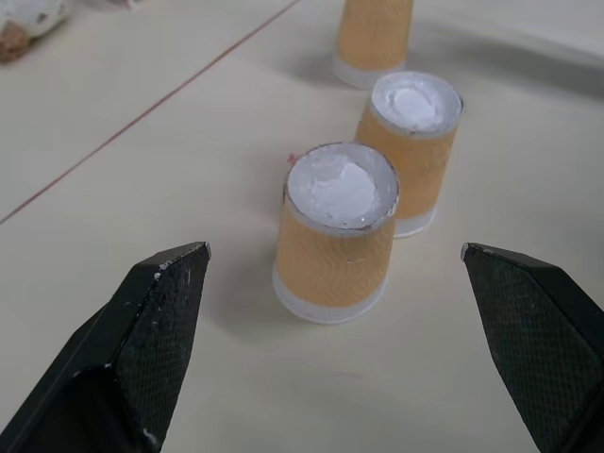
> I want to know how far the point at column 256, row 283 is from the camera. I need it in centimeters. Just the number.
23.1
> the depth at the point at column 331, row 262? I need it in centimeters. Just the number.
17.6
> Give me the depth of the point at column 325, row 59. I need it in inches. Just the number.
14.0
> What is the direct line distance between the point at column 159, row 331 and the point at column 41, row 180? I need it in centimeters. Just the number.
26.7
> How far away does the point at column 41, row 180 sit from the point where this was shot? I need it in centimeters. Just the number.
27.2
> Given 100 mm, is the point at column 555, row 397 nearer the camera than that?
Yep
